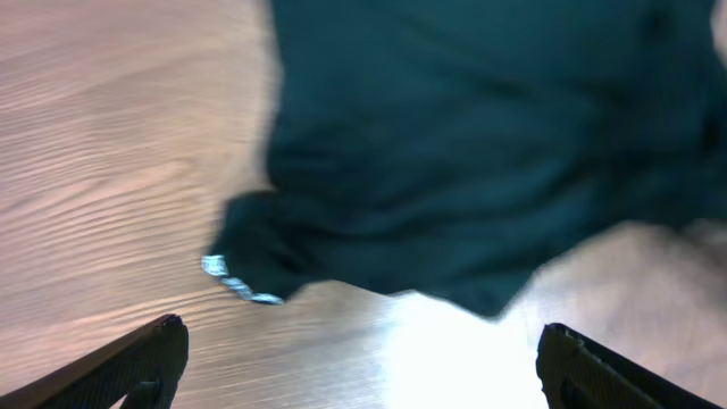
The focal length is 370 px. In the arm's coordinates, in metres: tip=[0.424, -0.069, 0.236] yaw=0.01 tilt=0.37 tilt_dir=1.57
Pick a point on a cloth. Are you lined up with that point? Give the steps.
Cloth: at (495, 125)
Where the gripper would land: (363, 220)
Offset right in the image: about 0.118 m
Offset up in the image: about 0.086 m
Image right, in the arm's axes = (cos(yaw), sin(yaw)) = (cos(0.01), sin(0.01)) = (1.000, 0.010)
Image up, in the arm's axes = (-sin(yaw), cos(yaw)) = (-0.010, 1.000)
Move = offset right * image right + offset up * image up = 0.118 * (1.000, 0.010) + 0.086 * (-0.010, 1.000) = (0.117, 0.087) m
Target = tip + move = (0.424, -0.069) + (0.117, 0.087) = (0.541, 0.018) m
Distance to move = sqrt(0.117^2 + 0.087^2) = 0.146 m
Lined up (within 0.02 m)? 0.146 >= 0.02, so no
